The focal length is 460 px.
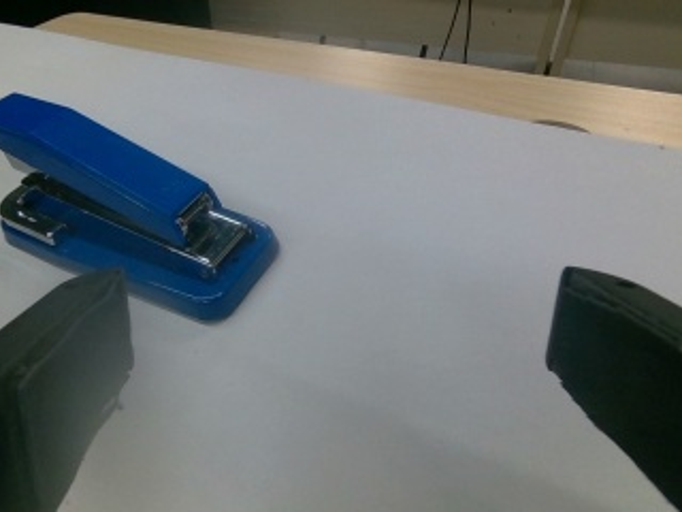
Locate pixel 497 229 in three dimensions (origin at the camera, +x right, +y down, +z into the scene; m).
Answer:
(0.065, -0.011, 0.200)

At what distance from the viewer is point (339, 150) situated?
0.246 m

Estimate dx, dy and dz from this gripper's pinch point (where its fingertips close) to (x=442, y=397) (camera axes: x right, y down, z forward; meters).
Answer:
(0.033, 0.038, 0.036)

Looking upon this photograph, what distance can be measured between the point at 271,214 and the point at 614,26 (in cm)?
127.2

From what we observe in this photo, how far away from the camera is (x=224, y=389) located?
152 millimetres

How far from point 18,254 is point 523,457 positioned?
21.8 cm

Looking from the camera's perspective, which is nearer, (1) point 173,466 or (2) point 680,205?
(1) point 173,466

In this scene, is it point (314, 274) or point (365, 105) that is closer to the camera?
point (314, 274)

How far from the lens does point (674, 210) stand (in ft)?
0.665

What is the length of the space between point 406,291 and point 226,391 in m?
0.075

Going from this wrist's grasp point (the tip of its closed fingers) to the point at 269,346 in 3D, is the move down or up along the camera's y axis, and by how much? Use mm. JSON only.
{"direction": "down", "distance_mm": 26}

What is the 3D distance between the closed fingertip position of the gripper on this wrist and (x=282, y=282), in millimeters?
75

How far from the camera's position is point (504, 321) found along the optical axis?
0.552ft

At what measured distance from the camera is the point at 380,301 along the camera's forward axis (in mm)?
176

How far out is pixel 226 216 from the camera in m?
0.184

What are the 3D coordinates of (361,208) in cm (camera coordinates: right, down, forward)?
(0.9, -2.2, 21.3)

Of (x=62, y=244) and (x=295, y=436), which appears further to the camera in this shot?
(x=62, y=244)

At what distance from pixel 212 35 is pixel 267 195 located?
11.38 inches

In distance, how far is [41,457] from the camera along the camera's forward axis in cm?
5.8

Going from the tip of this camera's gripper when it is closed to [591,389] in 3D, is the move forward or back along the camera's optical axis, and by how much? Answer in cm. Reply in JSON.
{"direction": "back", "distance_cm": 2.7}

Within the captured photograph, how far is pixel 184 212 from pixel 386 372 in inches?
3.57

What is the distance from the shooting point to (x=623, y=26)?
114.7 cm

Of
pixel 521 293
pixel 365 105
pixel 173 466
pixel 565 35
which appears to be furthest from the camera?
pixel 565 35

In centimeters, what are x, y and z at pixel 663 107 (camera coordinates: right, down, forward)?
(19.6, -9.0, 30.0)

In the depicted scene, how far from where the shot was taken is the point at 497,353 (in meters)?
0.159

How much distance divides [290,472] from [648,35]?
4.483ft

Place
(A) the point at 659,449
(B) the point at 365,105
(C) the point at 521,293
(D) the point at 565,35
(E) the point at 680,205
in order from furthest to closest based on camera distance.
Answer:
(D) the point at 565,35 → (B) the point at 365,105 → (E) the point at 680,205 → (C) the point at 521,293 → (A) the point at 659,449
